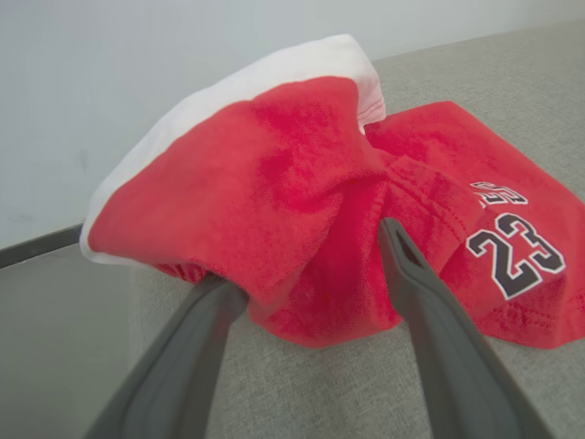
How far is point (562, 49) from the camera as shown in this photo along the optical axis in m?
0.33

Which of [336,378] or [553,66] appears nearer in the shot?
[336,378]

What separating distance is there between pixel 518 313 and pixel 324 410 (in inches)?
3.87

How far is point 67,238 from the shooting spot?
27.32 inches

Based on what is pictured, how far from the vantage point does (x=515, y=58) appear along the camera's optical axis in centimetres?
32.2

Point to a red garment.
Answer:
(290, 182)

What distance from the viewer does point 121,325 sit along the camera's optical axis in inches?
22.15

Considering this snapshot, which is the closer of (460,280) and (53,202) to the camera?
(460,280)

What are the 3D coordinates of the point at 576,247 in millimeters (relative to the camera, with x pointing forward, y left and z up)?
(146, -145, -14)

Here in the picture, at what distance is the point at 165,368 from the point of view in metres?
0.06

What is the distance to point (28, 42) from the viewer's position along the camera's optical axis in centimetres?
43.4

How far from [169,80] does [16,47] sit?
0.21 meters

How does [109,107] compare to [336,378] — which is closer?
[336,378]

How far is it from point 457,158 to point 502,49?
27.4 cm

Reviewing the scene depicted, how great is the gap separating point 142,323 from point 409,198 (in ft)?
0.57

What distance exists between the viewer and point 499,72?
0.30 metres

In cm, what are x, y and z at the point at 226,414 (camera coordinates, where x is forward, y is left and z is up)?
(14.0, 3.0, -9.0)

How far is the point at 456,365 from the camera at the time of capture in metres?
0.06

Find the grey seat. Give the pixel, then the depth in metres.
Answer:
(583,91), 0.266 metres
